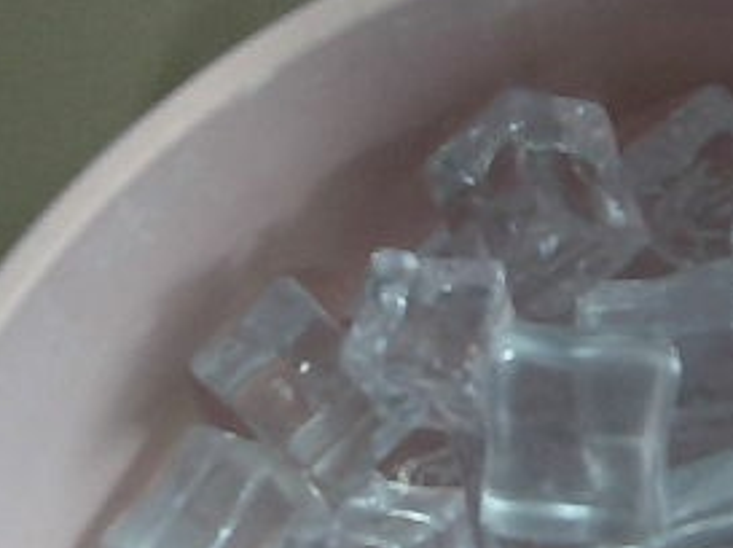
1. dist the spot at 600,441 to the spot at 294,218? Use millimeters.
52
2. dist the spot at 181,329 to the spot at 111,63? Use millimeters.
65
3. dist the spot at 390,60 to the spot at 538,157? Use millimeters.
43
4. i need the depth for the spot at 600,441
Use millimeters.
152
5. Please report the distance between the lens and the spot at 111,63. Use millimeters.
217
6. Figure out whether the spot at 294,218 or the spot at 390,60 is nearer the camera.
spot at 390,60
